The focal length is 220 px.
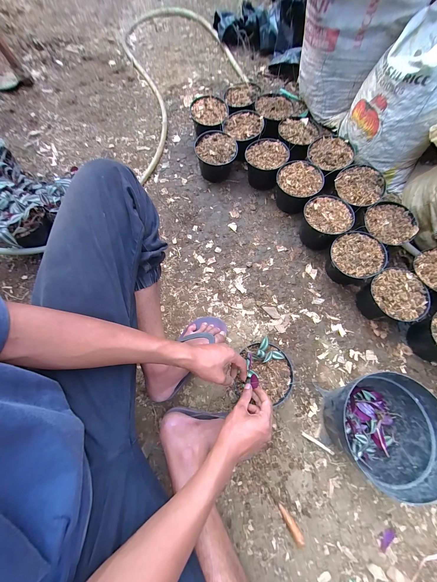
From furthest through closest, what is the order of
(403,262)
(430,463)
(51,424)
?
(403,262)
(430,463)
(51,424)

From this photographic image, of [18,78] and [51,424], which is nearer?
[51,424]

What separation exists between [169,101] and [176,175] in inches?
18.43

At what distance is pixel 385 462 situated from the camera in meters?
0.495

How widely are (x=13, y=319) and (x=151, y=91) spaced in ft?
4.096

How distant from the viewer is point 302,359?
0.639 m

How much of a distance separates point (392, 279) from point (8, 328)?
80.2 cm

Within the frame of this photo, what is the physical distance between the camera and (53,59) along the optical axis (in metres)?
1.107

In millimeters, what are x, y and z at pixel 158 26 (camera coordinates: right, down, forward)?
(-336, -1485, 1229)

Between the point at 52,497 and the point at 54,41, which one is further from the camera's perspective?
the point at 54,41

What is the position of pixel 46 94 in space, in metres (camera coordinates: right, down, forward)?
(-0.820, -0.939, 1.046)

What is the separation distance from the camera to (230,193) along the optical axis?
0.839m

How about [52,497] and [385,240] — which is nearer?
[52,497]

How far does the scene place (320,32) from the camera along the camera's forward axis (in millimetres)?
711

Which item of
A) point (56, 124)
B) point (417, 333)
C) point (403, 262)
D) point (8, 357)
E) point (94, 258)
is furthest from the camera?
point (56, 124)

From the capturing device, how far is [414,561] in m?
0.493

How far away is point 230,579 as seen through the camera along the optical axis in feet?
1.094

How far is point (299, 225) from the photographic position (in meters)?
0.763

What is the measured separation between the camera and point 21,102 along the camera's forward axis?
3.326 ft

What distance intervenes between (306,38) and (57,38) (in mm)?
1326

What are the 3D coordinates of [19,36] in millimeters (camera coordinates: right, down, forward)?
(-1014, -1296, 1115)

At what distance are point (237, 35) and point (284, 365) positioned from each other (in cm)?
138.7

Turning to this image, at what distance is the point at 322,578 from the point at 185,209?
41.45 inches
